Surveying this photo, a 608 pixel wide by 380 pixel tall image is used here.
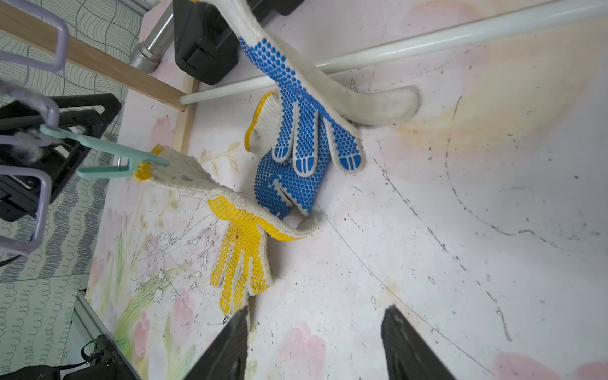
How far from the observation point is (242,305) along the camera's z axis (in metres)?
0.268

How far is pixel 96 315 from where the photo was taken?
0.550 metres

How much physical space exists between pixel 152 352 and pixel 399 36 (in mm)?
534

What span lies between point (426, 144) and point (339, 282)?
137 millimetres

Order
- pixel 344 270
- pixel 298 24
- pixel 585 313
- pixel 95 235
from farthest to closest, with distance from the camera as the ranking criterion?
pixel 95 235, pixel 298 24, pixel 344 270, pixel 585 313

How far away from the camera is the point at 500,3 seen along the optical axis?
175mm

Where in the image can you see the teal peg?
[98,145]

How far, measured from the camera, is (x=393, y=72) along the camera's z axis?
218mm

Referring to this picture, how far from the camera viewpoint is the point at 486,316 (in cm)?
15.7

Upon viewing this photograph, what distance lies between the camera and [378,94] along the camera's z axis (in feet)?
0.731

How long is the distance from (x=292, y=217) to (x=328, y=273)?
67mm

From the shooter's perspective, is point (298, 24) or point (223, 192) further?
point (298, 24)

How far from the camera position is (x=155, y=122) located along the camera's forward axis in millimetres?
510

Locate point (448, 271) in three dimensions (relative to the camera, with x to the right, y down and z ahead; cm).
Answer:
(10.8, 5.6, 17.3)

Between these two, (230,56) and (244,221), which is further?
(230,56)

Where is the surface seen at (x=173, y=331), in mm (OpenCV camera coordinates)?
(-195, 198, 368)

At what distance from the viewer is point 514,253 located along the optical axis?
0.500 feet

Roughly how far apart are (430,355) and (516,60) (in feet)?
0.660
